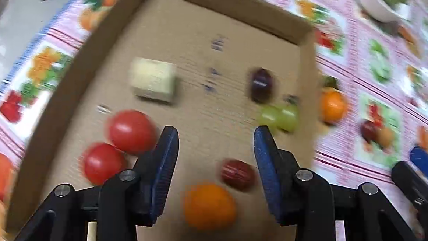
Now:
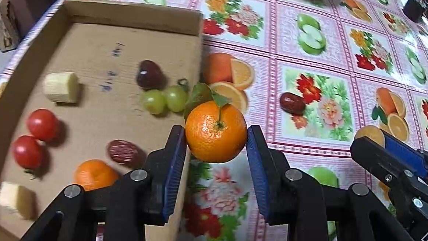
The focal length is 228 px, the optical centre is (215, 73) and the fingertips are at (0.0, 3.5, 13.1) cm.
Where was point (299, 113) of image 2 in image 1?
[369, 139]
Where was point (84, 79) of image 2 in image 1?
[179, 71]
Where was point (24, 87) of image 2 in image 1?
[90, 65]
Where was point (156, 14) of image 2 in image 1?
[267, 13]
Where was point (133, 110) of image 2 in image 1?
[243, 122]
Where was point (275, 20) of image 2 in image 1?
[354, 40]
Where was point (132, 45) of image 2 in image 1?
[235, 40]
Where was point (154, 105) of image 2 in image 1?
[269, 122]
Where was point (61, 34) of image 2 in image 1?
[139, 2]
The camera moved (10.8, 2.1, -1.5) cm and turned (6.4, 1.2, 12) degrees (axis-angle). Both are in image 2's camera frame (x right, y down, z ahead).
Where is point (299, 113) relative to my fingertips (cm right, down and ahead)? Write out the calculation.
Same point in image 1: (369, 139)
Lens distortion: too large to triangulate
Estimated depth ≈ 23.7 cm
Right of the camera ≈ 9.3 cm
Down from the camera ≈ 4.5 cm
From the fingertips = (right, down, depth) − fingertips = (9.3, 4.5, 23.7) − (0.0, 3.5, 13.1) = (9.3, 1.0, 10.6) cm
Between the fingers? no
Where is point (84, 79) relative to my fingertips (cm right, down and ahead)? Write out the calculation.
Same point in image 1: (179, 71)
Lens distortion: too large to triangulate
Estimated depth ≈ 22.7 cm
Right of the camera ≈ -14.8 cm
Down from the camera ≈ 0.6 cm
From the fingertips = (right, down, depth) − fingertips = (-14.8, 0.6, 22.7) − (0.0, 3.5, 13.1) = (-14.8, -2.9, 9.6) cm
Between the fingers? no
